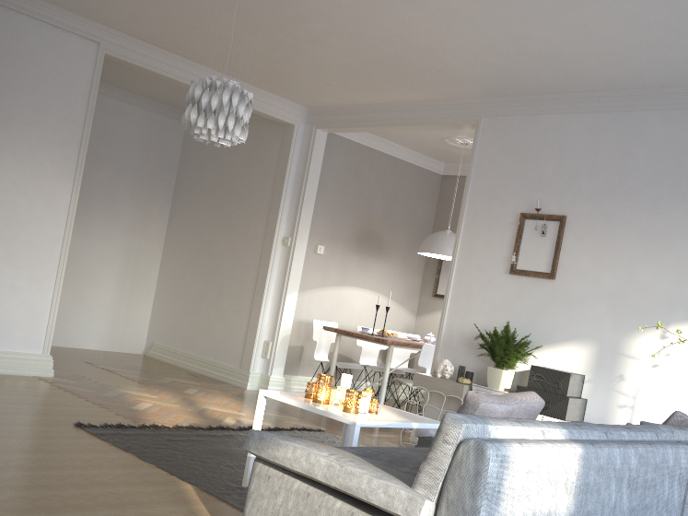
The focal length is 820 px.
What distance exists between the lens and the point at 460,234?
21.4 ft

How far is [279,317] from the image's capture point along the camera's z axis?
7962 millimetres

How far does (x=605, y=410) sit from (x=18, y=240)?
177 inches

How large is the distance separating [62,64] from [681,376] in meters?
5.03

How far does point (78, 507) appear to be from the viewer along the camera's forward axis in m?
3.33

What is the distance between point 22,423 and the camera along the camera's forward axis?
4.71 metres

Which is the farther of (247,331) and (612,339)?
(247,331)

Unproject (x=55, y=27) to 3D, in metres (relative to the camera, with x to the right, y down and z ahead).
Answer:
(-2.18, -1.74, 6.41)

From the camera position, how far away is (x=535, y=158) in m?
6.14

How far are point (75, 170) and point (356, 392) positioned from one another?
12.1ft

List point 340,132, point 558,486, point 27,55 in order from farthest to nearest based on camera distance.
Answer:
point 340,132 → point 27,55 → point 558,486

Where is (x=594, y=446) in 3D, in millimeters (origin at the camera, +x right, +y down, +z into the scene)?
(875, 657, 2787)

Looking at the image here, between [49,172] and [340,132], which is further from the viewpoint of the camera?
[340,132]

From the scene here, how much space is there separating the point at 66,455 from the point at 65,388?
2.11 meters

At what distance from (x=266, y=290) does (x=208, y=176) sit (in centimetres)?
173

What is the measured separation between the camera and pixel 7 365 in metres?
6.32

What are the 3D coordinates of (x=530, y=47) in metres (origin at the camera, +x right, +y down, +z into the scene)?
(1.17, -1.31, 5.14)

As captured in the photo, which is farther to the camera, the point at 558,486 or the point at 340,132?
the point at 340,132

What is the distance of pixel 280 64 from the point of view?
21.8 feet

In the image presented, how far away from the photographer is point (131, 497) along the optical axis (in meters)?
3.60

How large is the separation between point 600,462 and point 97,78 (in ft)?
17.2

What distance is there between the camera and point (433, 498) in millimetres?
2458

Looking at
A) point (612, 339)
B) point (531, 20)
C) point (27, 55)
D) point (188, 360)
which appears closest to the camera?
point (531, 20)
